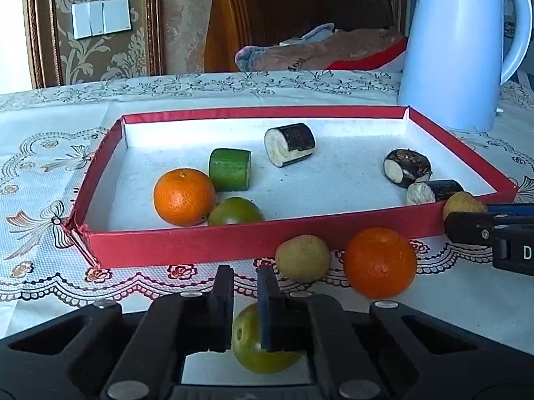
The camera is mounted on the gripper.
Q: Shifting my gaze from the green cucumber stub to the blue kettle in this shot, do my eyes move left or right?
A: Right
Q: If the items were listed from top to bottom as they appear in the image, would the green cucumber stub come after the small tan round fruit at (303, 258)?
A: No
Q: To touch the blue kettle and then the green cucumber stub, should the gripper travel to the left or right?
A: Left
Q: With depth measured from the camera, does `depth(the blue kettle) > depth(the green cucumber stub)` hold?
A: Yes
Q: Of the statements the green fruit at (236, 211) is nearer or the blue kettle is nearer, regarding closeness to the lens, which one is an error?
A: The blue kettle is nearer
